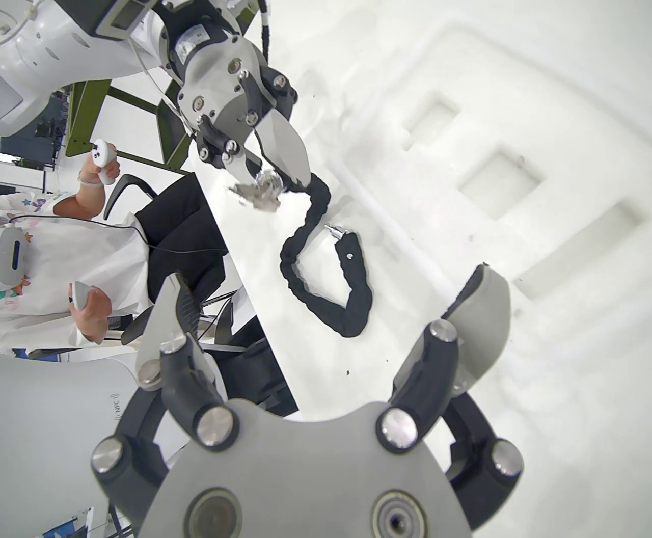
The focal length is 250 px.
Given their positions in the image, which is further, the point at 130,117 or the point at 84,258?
the point at 130,117

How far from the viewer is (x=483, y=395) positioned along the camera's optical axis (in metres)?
0.234

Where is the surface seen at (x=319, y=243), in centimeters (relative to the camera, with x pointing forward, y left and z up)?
(36.2, -0.7, 2.3)

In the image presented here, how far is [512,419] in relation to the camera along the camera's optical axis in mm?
217

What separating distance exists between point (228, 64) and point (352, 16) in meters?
0.269

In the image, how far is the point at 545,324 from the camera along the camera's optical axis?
18.1 cm

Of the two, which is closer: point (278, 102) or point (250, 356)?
point (278, 102)

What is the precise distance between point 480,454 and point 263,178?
164mm

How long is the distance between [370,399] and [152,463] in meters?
0.304

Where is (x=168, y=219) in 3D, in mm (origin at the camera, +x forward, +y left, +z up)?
(741, 443, 121)

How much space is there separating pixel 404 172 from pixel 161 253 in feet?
2.340

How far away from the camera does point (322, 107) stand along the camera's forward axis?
350 millimetres

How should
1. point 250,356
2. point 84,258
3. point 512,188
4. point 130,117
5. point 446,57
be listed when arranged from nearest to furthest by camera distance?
point 512,188 → point 446,57 → point 84,258 → point 250,356 → point 130,117

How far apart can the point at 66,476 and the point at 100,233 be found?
0.609m

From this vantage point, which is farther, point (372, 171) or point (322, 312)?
point (322, 312)

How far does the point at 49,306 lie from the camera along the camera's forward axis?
0.597 meters

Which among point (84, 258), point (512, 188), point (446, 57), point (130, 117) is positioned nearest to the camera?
point (512, 188)

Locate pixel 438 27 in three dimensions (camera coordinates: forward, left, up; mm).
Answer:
(221, -126, 231)

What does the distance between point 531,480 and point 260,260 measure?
45.0cm

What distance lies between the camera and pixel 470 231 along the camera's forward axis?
216 millimetres

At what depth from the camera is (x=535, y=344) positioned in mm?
184

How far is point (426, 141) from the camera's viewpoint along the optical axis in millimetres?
241

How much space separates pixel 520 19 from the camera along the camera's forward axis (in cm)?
20.1
